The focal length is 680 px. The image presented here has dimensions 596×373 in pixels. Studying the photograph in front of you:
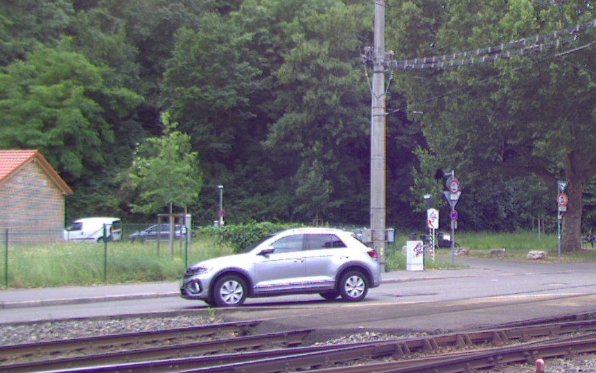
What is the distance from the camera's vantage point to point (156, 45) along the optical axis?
6170 centimetres

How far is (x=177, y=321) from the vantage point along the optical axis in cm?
1146

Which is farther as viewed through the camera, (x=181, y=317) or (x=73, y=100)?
(x=73, y=100)

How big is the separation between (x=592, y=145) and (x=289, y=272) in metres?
25.5

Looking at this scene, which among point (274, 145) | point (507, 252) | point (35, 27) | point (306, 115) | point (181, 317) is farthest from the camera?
point (35, 27)

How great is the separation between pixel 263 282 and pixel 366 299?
6.91 feet

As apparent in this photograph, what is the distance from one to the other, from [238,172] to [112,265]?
111ft

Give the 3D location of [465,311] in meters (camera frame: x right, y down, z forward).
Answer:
(2.83, 2.05, 11.28)

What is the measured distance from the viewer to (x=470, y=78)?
34.7 metres

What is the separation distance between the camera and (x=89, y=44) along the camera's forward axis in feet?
193

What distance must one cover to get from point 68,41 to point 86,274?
40593 millimetres

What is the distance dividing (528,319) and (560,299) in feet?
7.02

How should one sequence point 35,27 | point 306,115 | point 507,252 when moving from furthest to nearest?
point 35,27 → point 306,115 → point 507,252

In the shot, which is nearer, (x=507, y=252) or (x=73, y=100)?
(x=507, y=252)

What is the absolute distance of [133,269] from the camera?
73.3 ft

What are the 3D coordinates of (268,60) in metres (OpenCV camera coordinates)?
(-2.19, -9.74, 56.74)

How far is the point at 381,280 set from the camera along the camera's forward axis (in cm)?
1489

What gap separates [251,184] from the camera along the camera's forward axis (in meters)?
57.0

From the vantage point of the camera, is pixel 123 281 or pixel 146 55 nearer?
pixel 123 281

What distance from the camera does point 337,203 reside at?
56.3 m

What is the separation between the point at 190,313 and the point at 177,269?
10.8 metres

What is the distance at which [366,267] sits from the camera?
14.7 meters

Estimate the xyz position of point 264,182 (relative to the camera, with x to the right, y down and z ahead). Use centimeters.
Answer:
(-249, -25, 5612)
